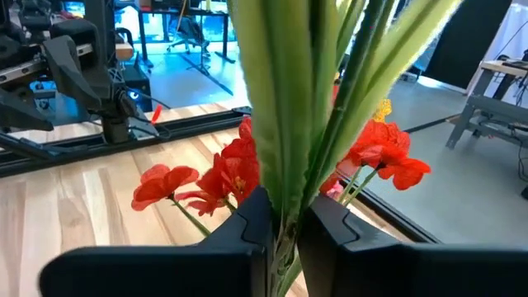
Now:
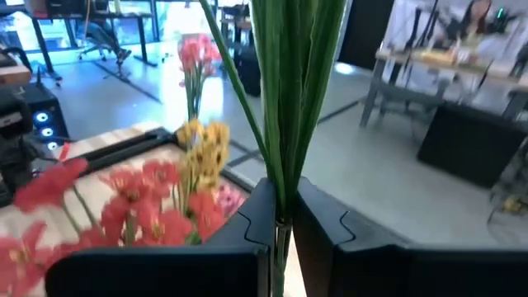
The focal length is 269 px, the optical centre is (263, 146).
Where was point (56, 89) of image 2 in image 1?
[147, 74]
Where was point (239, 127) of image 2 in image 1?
hidden
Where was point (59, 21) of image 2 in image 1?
[158, 16]
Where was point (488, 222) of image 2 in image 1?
out of view
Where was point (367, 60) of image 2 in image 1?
[459, 77]
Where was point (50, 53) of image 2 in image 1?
[147, 44]
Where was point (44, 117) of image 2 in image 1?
[136, 95]
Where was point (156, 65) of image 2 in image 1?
[234, 61]
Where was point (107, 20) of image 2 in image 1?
[197, 17]
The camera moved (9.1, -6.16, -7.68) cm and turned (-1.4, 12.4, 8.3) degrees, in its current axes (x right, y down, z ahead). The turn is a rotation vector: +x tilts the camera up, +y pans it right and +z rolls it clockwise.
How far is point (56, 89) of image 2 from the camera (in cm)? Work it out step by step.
Same point in image 1: (147, 74)
Lens distortion: small
Without the rotation = (147, 74) rotated by (1.4, -12.4, -8.3) degrees = (57, 81)
Disparity in y = 81 - 89 = -8 px, too small to triangulate
Depth ≈ 328.1 cm
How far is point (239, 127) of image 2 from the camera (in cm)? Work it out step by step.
Same point in image 1: hidden, so can't triangulate
Depth ≈ 300.7 cm
